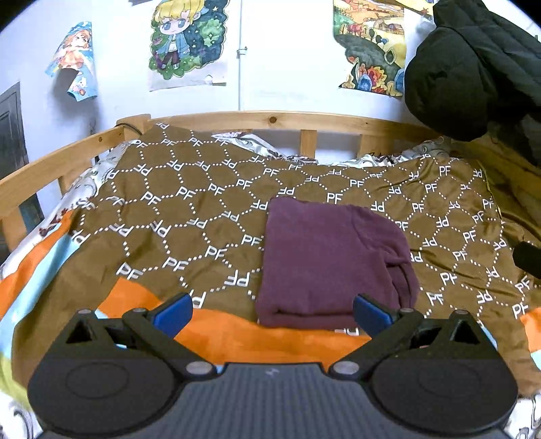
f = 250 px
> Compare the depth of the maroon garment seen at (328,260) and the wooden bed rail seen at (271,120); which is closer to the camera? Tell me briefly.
The maroon garment is nearer the lens.
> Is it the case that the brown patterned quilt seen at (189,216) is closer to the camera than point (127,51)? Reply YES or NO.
YES
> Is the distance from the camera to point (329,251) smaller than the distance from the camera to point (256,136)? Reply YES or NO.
YES
